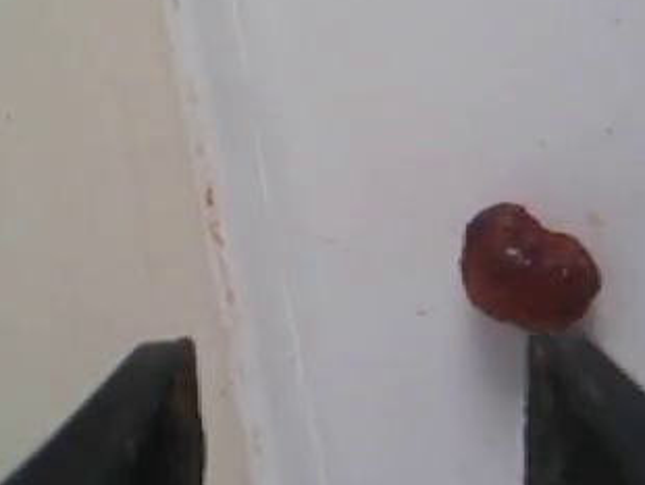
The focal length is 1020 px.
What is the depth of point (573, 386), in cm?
10.0
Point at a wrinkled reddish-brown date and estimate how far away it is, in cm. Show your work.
Pixel: (527, 273)
Opposite edges: (465, 236), (586, 309)
Span in pixels = √((586 − 465)² + (309 − 236)²) = 141 px
True span ≈ 2.4 cm
Depth = focal length × true span / span in pixels = 1020 × 2.4 / 141 = 17.4 cm
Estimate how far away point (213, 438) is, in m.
0.224
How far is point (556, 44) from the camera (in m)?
0.188
